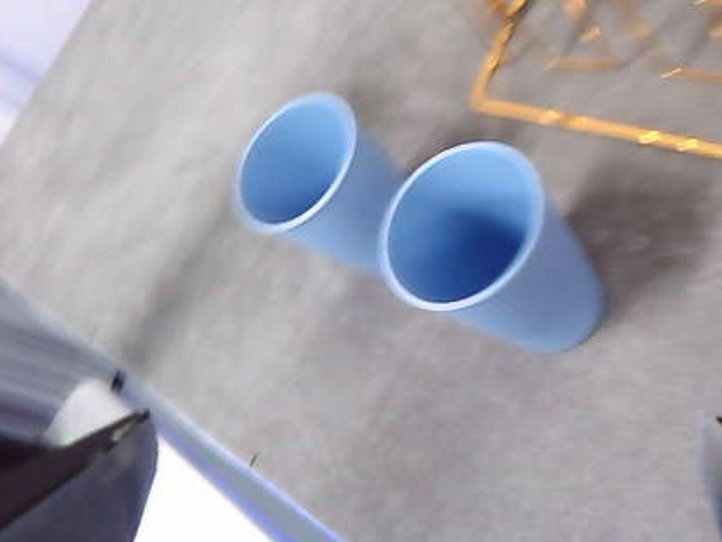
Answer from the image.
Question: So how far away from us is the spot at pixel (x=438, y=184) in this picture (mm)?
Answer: ~391mm

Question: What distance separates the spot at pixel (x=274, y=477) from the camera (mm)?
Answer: ~498mm

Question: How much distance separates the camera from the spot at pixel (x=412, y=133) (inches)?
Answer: ~21.4in

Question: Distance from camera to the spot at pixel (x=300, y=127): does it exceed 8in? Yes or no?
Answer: yes

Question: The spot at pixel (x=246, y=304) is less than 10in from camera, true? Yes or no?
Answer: no

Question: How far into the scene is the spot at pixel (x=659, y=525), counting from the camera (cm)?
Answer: ~35.2cm

